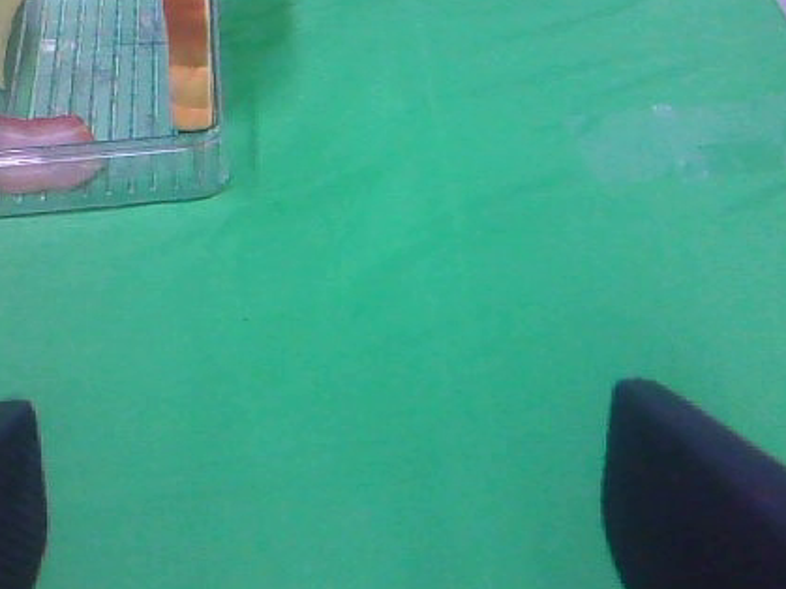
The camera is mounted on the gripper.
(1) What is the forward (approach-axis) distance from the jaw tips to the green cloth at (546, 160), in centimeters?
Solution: Approximately 34.5 cm.
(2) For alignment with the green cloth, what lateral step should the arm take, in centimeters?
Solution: 12.5 cm to the right.
